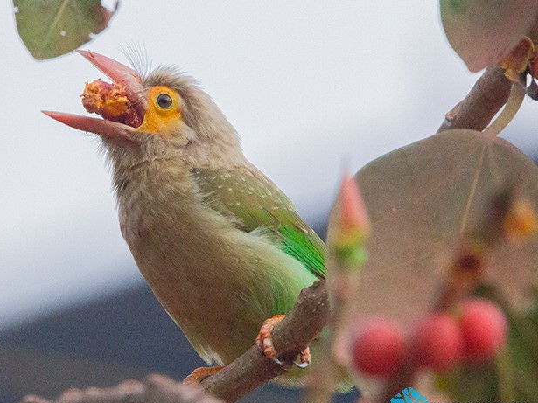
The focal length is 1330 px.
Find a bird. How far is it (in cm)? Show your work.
Location: (198, 212)
Endpoints: (93, 52), (297, 383)
Apparent span = sqrt((297 - 93)^2 + (383 - 52)^2) = 389 px
True span ≈ 15.5 cm
Distance = focal length * true span / apparent span = 1330 * 15.5 / 389 = 53.0 cm
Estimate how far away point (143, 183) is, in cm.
53.5
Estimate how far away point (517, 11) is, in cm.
31.9
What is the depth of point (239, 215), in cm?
53.0
